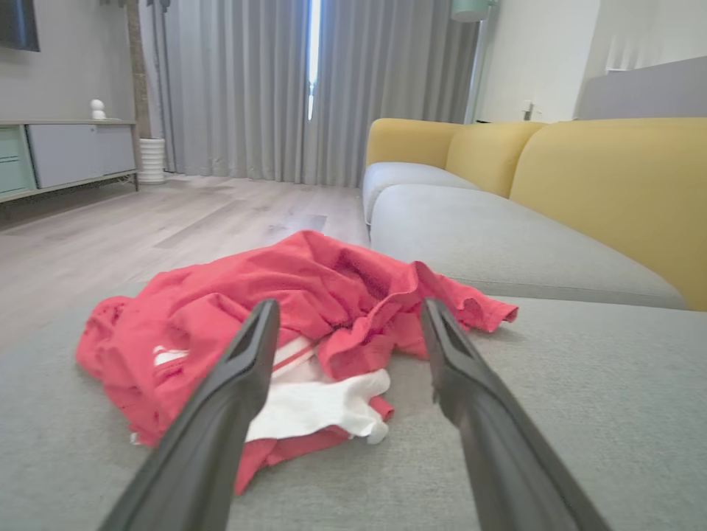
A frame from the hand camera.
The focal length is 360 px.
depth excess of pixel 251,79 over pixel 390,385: 3.15 metres.
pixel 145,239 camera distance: 1.71 metres.
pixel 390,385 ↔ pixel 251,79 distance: 3.78 metres.
